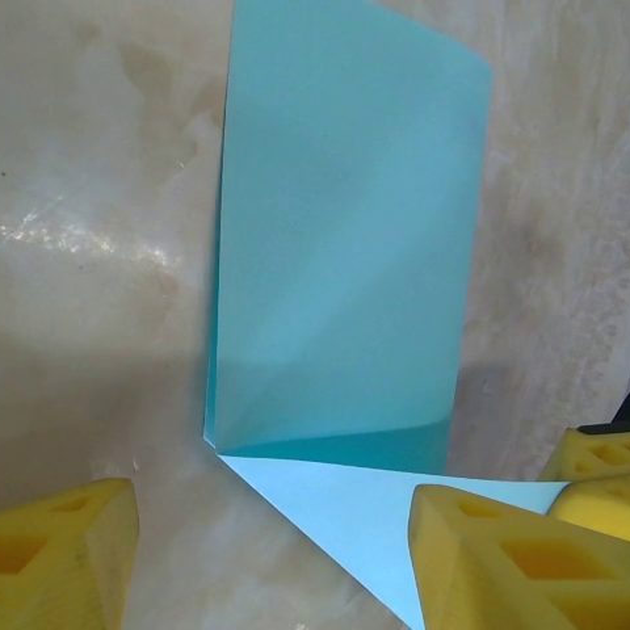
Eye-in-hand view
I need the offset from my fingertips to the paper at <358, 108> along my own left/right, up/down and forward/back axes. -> Right: 0.021 m, up: 0.063 m, forward: 0.067 m.
